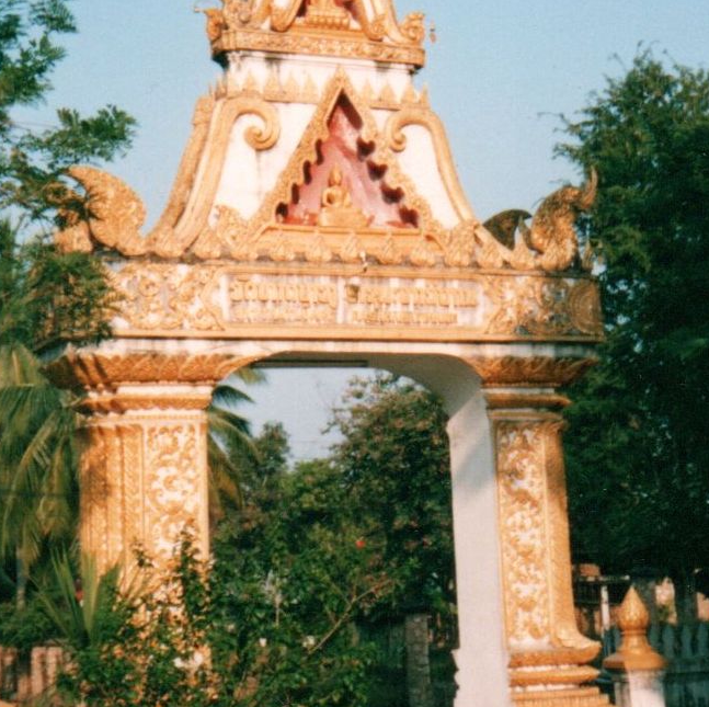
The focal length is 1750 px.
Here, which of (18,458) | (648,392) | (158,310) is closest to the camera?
(158,310)

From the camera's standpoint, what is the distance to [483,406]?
600 inches

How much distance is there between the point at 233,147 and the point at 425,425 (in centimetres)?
2098

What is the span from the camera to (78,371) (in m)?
13.9

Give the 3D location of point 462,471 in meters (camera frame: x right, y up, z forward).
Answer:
(0.96, -1.05, 15.53)

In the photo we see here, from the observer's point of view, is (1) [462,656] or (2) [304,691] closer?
(2) [304,691]

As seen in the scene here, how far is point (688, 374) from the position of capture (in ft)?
54.8

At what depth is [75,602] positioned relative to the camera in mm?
11522

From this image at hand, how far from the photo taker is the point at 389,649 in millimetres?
29083

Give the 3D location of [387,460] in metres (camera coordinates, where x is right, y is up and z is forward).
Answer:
(0.66, -2.16, 35.28)

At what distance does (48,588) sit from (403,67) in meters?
5.98

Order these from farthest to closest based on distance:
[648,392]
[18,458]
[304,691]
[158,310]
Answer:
[18,458], [648,392], [158,310], [304,691]

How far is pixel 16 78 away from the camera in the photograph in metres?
11.9

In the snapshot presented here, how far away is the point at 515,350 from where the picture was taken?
15106 millimetres

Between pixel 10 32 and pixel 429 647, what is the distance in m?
17.5

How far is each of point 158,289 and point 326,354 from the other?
5.11 ft

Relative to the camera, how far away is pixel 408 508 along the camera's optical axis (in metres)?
34.9

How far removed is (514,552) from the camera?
15.0 meters

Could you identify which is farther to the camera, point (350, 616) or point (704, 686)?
point (704, 686)

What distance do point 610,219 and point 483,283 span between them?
12469mm

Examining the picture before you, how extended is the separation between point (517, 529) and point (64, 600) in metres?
4.77

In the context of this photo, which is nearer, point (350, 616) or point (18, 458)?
point (350, 616)

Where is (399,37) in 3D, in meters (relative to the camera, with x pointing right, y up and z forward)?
(0.40, 2.82, 15.56)
